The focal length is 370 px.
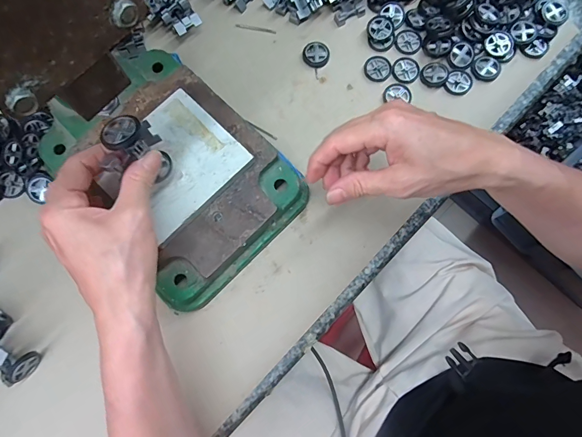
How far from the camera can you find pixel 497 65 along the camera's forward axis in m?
0.370

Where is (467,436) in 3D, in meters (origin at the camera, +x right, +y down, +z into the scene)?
(0.166, 0.205, 0.345)

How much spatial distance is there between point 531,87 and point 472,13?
0.096m

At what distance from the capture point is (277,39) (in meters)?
0.391

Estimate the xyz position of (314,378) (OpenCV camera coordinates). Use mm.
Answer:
(30, 209, 480)

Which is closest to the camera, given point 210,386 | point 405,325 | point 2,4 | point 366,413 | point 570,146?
point 2,4

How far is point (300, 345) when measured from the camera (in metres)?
0.323

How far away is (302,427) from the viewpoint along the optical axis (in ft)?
1.414

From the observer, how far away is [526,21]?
14.78 inches

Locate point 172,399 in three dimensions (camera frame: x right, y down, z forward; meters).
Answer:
(-0.081, 0.122, 0.249)

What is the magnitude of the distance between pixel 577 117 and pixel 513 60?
1.924 feet

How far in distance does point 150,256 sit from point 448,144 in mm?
211

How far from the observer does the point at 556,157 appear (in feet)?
2.714

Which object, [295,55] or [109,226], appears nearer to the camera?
[109,226]

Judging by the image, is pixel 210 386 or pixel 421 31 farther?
pixel 421 31

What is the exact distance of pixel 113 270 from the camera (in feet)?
0.739

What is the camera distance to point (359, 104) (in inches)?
14.51

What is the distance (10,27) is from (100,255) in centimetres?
13.4

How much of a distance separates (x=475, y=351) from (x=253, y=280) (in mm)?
263

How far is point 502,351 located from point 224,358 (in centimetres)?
30.1

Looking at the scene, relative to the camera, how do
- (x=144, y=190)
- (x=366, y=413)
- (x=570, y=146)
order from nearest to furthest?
(x=144, y=190)
(x=366, y=413)
(x=570, y=146)

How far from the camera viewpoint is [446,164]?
0.242 meters
